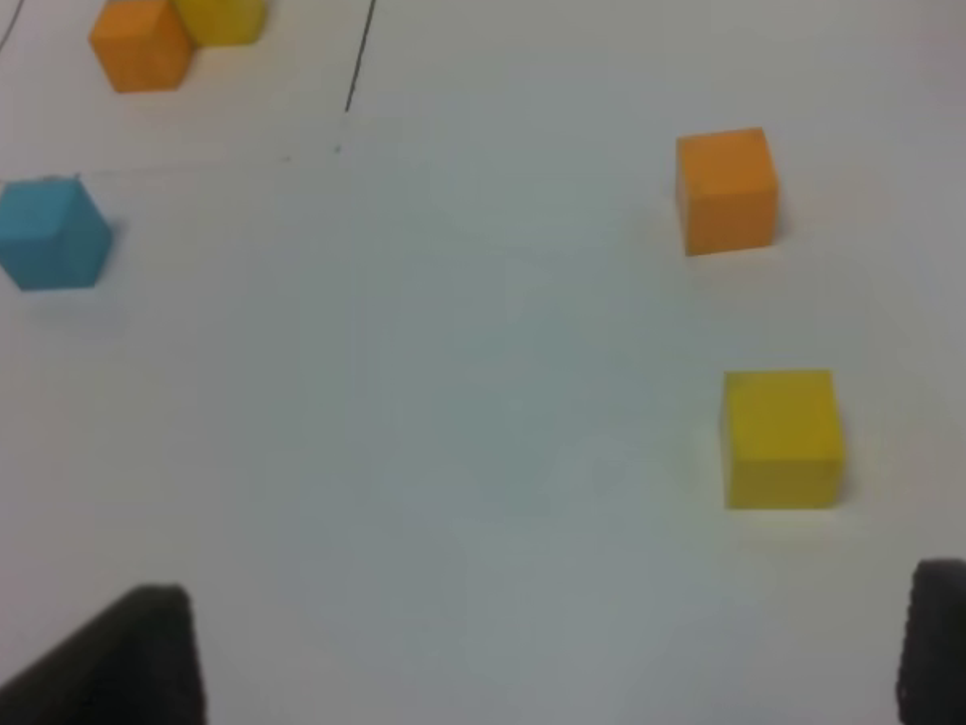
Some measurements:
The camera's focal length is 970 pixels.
[request] After mirroring the image left-to-right, would the blue block at 50,233 sit to the right or left of the orange block at 727,193?
a: right
b: left
[reply] a
[request] Which sits closer to the frame's left border: the yellow cube at 782,421 or the blue block at 50,233?
a: the yellow cube
b: the blue block
[reply] b
[request] To move the yellow cube at 782,421 farther from the middle of the picture, which way would it have to go, left or right?
a: left
b: right
[reply] b
[request] To get closer to the orange block at 727,193, which way should the gripper slide sideways in the camera's view, left or right?
a: right
b: left
[reply] a
